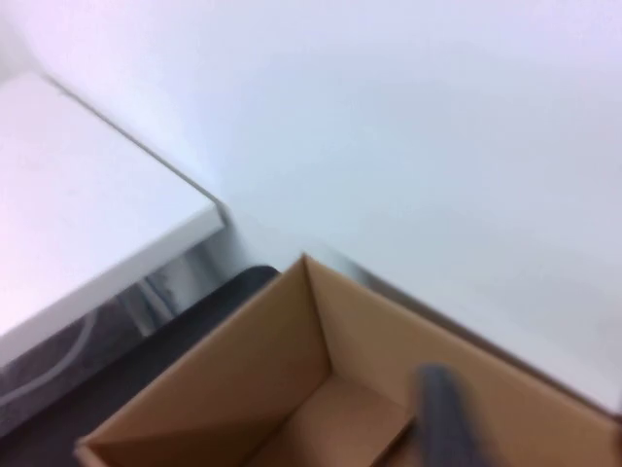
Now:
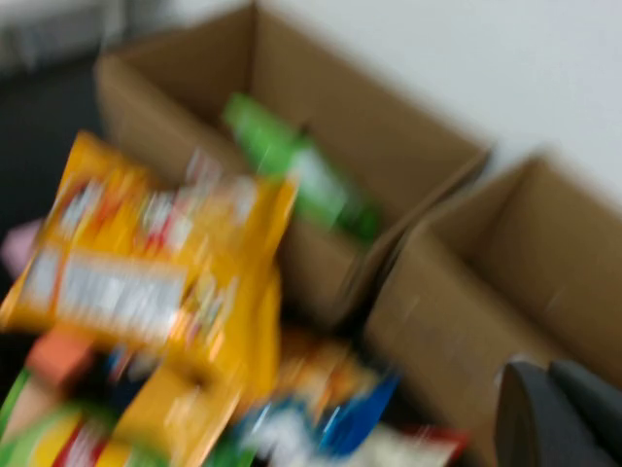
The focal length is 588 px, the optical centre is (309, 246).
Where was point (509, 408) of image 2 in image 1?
on the gripper
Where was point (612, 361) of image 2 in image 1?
out of view
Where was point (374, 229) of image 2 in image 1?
out of view
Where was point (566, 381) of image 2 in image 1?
on the gripper
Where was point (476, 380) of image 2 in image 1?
out of view
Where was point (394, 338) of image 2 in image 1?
out of view
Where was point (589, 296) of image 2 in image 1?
out of view
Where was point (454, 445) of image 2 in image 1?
out of view
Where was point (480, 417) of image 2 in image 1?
out of view
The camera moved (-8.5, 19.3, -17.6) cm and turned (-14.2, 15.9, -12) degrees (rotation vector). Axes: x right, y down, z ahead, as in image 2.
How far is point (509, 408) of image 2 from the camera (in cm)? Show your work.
Match in image 1: it moves with the camera, so can't triangulate
Estimated depth ≈ 11.0 cm
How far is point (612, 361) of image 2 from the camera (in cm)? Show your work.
Match in image 1: out of view, so can't triangulate
Estimated depth ≈ 53.9 cm
